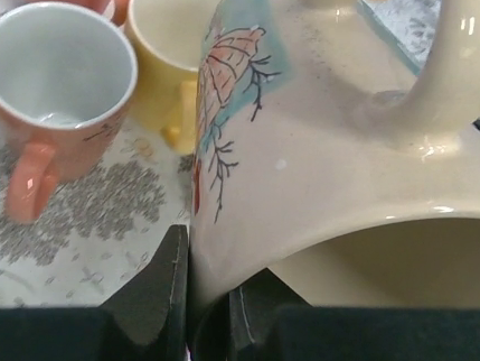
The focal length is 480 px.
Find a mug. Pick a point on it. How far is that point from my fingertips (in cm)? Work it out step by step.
Where the fingertips would meet: at (213, 230), depth: about 14.9 cm
Mug: at (55, 57), depth: about 30.0 cm
Forward = object depth - fingertip depth = 30.0 - 14.9 = 15.1 cm
Right of the fingertips: about -10.1 cm
Down from the fingertips: about -8.9 cm
Straight-line distance = sqrt(forward^2 + right^2 + down^2) = sqrt(15.1^2 + (-10.1)^2 + (-8.9)^2) = 20.2 cm
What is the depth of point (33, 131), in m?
0.243
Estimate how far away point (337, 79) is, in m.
0.110
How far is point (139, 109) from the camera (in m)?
0.336
